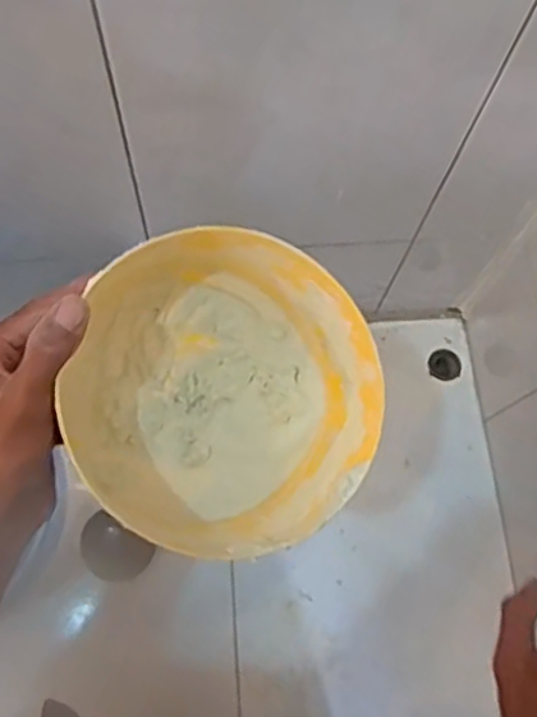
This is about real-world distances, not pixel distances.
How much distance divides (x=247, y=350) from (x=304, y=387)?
45 mm

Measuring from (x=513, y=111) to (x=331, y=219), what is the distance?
184 mm

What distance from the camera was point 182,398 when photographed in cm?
48.2

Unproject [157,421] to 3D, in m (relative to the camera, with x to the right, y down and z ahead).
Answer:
(-0.068, 0.039, 0.478)

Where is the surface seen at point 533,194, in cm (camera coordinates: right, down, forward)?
(23.2, -14.4, 68.5)

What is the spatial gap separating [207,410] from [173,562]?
1.422 ft

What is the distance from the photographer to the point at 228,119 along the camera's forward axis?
52.6 centimetres

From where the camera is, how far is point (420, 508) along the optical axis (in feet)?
2.91

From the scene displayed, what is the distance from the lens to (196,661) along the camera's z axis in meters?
0.85

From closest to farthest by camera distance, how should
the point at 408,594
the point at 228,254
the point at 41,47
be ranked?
the point at 228,254 < the point at 41,47 < the point at 408,594

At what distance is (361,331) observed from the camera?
0.44 meters

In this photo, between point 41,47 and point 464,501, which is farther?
point 464,501

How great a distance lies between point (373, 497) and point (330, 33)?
568mm

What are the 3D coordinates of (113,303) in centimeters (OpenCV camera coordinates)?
(-9.6, -3.4, 47.2)

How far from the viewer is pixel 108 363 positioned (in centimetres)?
47.2

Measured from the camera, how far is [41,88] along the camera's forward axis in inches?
20.16

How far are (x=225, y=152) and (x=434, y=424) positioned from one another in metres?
0.48

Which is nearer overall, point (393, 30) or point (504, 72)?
point (393, 30)

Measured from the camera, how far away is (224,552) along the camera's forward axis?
15.93 inches

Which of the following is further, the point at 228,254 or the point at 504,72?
the point at 504,72

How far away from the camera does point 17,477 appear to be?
1.249 feet

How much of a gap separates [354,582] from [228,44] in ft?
1.99

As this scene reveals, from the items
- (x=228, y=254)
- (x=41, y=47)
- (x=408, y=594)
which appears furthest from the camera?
(x=408, y=594)
